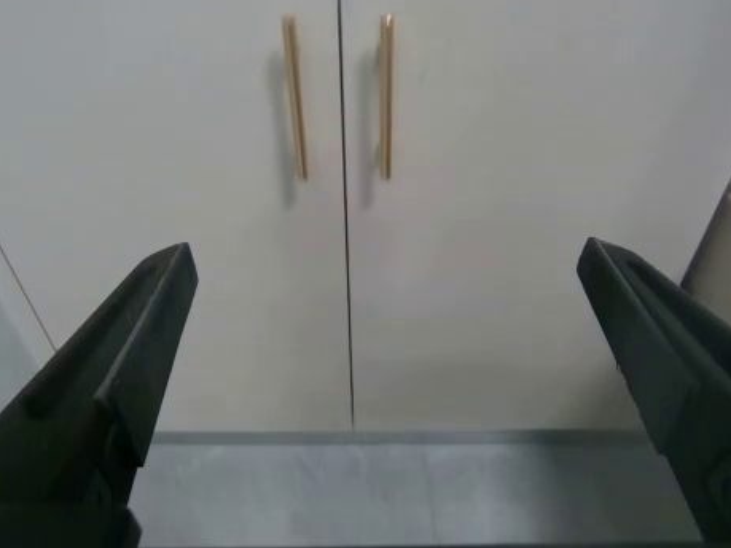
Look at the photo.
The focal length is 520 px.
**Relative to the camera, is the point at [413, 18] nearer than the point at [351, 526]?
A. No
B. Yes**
B. Yes

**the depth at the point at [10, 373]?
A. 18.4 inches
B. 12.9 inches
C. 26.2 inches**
C. 26.2 inches

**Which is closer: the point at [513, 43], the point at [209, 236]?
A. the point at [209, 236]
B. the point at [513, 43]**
B. the point at [513, 43]

